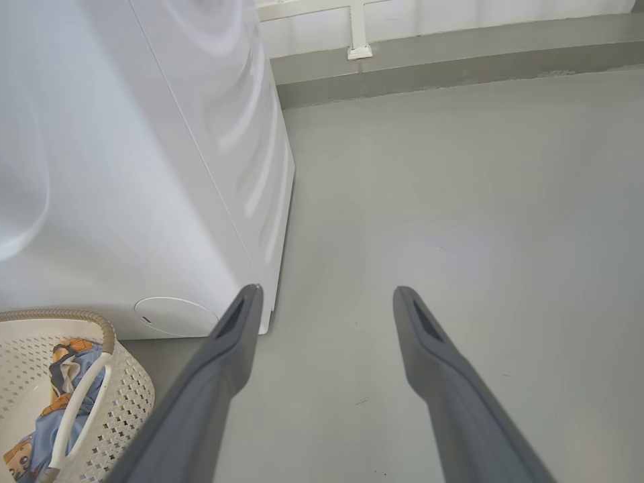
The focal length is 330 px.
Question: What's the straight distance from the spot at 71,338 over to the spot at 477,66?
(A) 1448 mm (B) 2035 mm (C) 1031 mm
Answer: C

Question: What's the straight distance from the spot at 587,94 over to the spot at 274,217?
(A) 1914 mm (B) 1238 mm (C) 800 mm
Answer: C

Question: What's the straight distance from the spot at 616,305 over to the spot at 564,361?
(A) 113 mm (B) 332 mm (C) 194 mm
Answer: A

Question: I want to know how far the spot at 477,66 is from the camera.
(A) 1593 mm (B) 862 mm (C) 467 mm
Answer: B

